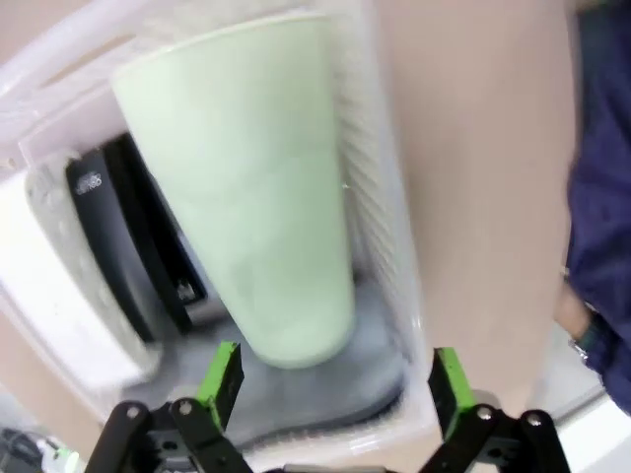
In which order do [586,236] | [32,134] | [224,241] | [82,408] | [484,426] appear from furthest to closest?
1. [82,408]
2. [586,236]
3. [32,134]
4. [224,241]
5. [484,426]

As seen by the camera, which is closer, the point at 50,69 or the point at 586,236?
the point at 50,69

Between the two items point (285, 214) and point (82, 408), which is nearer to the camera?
point (285, 214)

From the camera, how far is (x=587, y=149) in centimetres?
20.7

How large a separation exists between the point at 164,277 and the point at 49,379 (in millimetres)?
225

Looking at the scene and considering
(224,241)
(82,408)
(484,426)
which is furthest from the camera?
(82,408)

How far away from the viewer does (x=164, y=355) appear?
202 millimetres

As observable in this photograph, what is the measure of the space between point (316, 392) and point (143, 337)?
109mm

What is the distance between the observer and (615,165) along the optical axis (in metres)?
0.19

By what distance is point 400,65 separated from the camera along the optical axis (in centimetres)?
18.3

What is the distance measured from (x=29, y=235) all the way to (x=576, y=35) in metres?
0.37

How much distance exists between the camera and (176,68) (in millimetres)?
102

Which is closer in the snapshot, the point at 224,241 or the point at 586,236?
the point at 224,241

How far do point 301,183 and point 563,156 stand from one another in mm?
221

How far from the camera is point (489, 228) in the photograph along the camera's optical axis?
24.5 centimetres

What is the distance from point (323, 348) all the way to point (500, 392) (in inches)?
11.56

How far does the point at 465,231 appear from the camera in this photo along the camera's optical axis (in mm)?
243

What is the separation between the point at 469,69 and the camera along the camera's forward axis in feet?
0.61

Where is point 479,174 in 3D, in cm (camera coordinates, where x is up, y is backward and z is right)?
(4.7, -22.3, 11.2)

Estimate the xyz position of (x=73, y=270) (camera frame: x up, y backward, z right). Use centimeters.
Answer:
(-1.3, -14.9, -12.1)

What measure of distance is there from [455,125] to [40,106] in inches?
10.35

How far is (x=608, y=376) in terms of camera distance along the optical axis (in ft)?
0.94

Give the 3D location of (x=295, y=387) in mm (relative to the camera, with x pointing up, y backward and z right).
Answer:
(-82, -191, -12)
